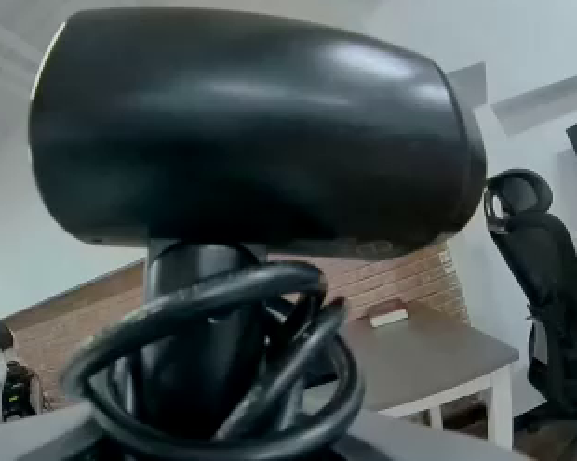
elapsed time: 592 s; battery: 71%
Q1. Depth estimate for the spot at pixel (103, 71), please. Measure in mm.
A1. Relative to the camera, the spot at pixel (103, 71) sits at a depth of 57 mm.

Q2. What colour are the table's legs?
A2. White.

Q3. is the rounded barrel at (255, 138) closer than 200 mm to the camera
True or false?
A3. true

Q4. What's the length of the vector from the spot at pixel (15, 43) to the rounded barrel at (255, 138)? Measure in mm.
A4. The spot at pixel (15, 43) and the rounded barrel at (255, 138) are 2080 mm apart.

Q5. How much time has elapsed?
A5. The elapsed time is 592 s.

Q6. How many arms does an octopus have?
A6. An octopus has eight arms.

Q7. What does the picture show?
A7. A dark hair dryer with its cord wrapped around the handle fills the view, with a table, an office chair and a brick-patterned wall behind it.

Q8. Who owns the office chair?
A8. Can't tell from the photo.

